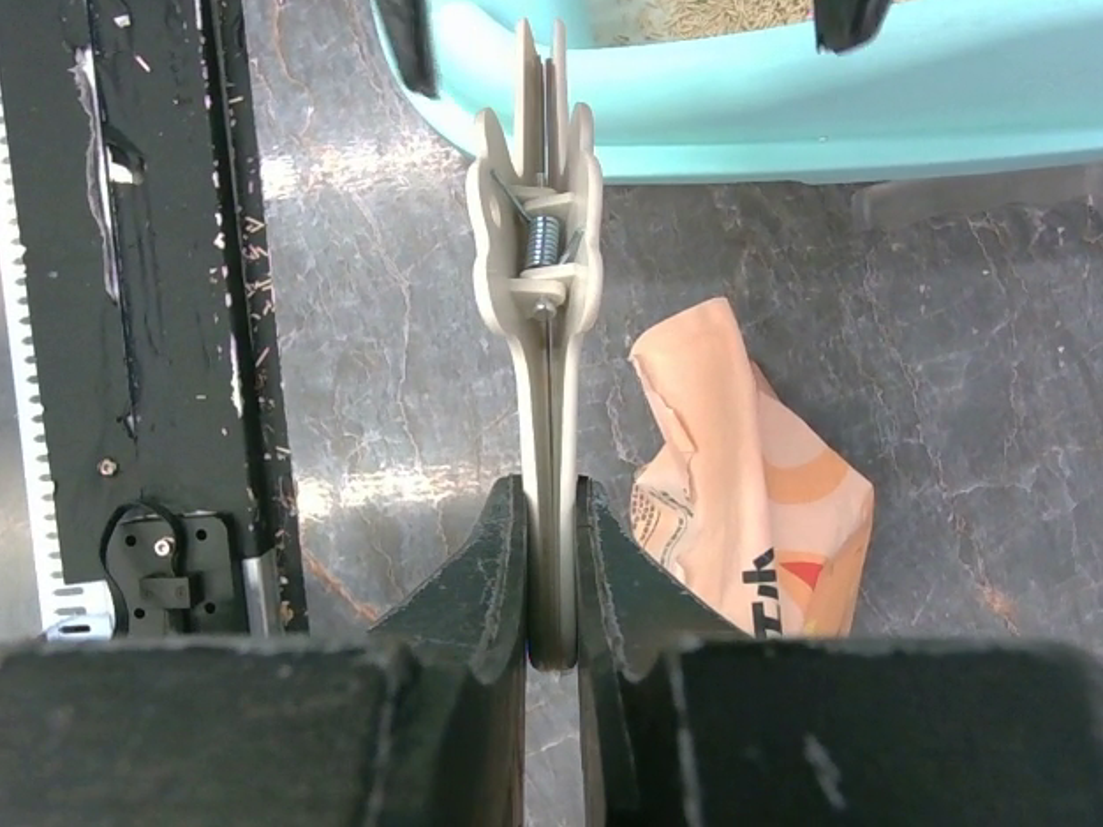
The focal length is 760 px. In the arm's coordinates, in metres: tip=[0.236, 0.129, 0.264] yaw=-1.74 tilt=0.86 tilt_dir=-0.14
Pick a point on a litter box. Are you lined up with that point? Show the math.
Litter box: at (1010, 80)
Spot straight below the gripper: (573, 432)
Gap right in the image ~ 0.157 m
Gap up in the image ~ 0.129 m
Image right, in the arm's axes = (cos(yaw), sin(yaw)) = (cos(-1.74), sin(-1.74)) = (-0.168, -0.986)
Image up, in the arm's axes = (-sin(yaw), cos(yaw)) = (0.986, -0.168)
Move = gap right * image right + gap up * image up = 0.157 * (-0.168, -0.986) + 0.129 * (0.986, -0.168) = (0.101, -0.176) m
New position = tip + move = (0.236, 0.129) + (0.101, -0.176) = (0.337, -0.047) m
Length of the move = sqrt(0.101**2 + (-0.176)**2) = 0.203 m
Lined up (within 0.02 m)? 0.203 >= 0.02, so no
